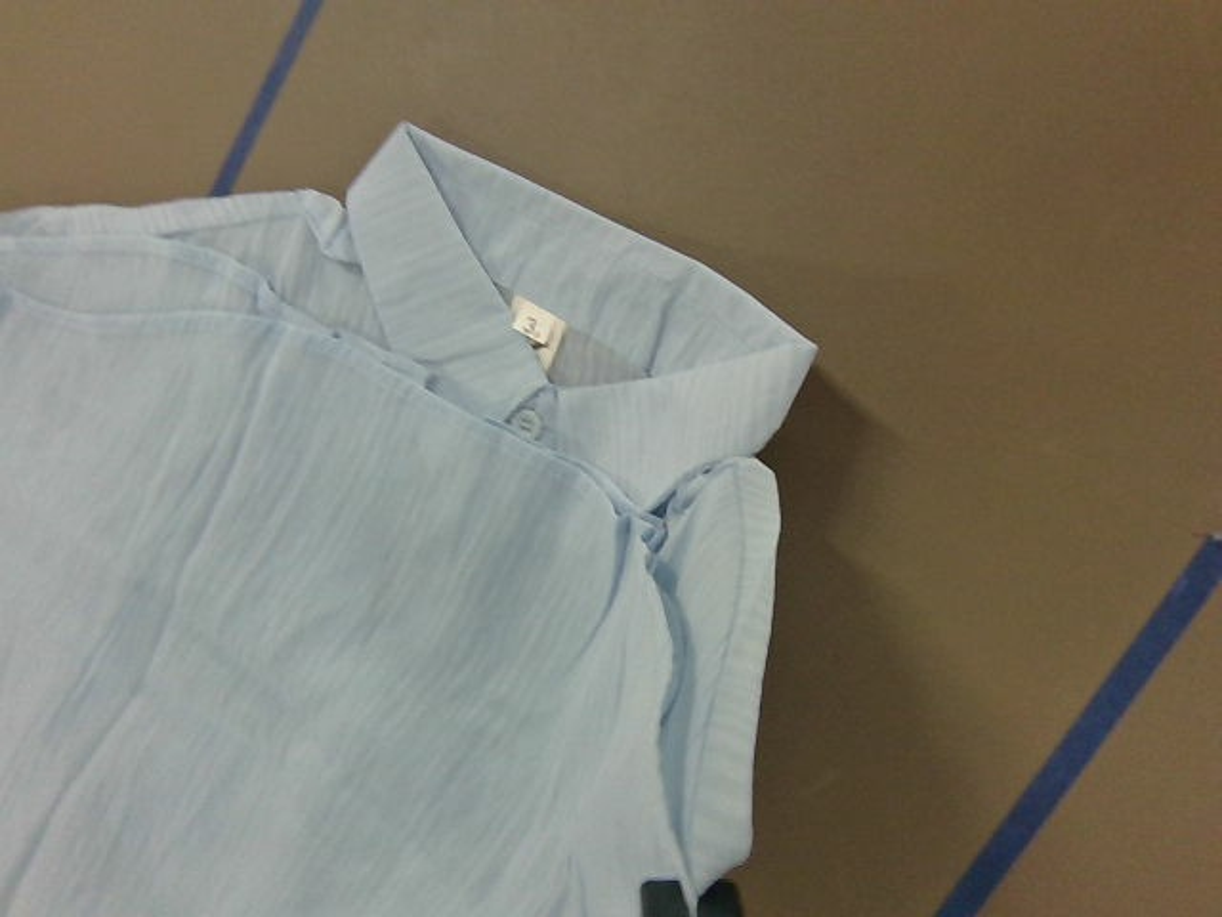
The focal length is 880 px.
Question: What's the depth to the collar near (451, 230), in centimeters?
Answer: Around 33.6 cm

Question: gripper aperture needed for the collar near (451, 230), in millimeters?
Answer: Around 82 mm

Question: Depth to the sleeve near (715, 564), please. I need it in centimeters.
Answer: Around 24.7 cm

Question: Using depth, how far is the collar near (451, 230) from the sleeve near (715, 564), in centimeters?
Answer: Around 17.2 cm

